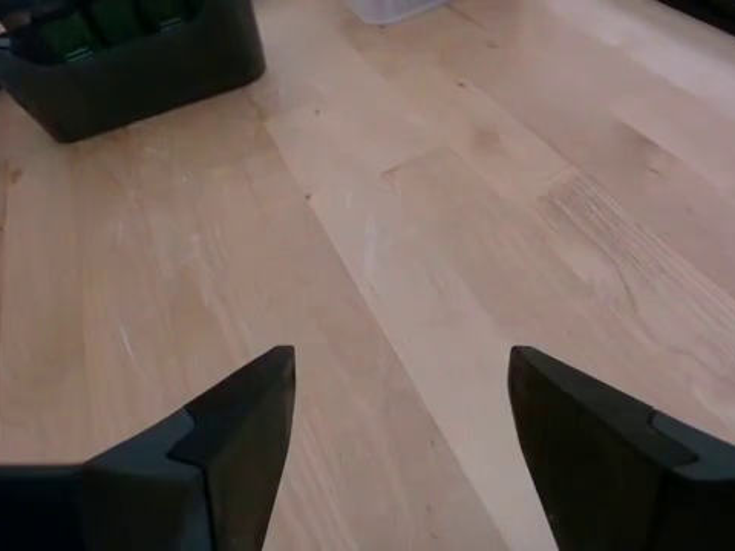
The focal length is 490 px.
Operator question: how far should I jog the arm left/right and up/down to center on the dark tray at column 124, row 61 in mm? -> 172 millimetres to the left, 77 millimetres up.
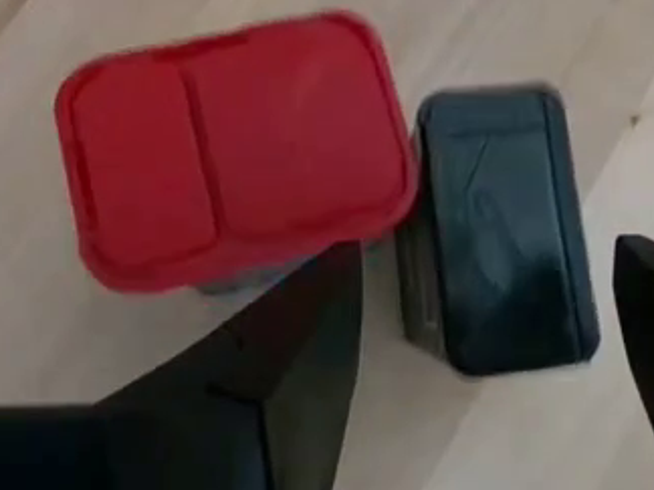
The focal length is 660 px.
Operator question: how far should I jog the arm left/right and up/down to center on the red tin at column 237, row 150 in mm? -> 45 millimetres to the left, 12 millimetres up.
